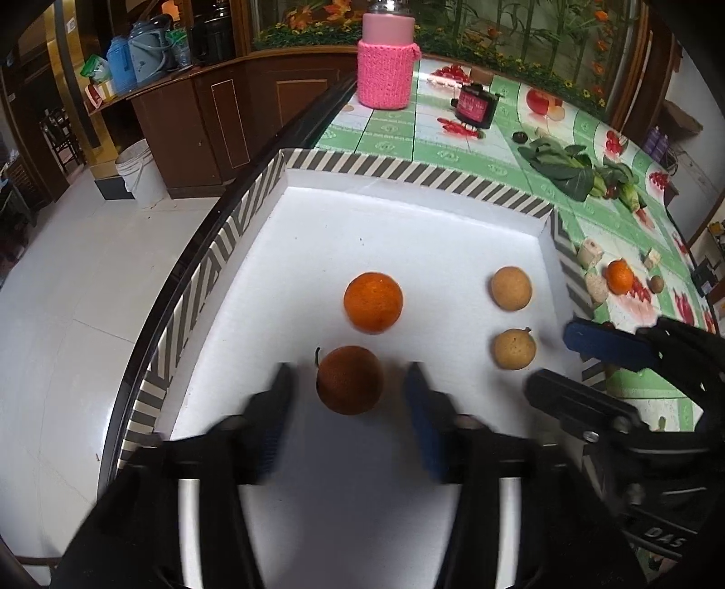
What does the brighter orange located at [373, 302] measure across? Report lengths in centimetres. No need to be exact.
3 centimetres.

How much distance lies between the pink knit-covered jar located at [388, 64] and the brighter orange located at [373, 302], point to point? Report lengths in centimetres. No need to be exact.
32 centimetres.

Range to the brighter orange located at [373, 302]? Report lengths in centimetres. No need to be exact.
13 centimetres.

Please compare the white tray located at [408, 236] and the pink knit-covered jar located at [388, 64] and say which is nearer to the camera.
The white tray.

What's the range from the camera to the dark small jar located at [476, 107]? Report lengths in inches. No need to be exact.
11 inches.

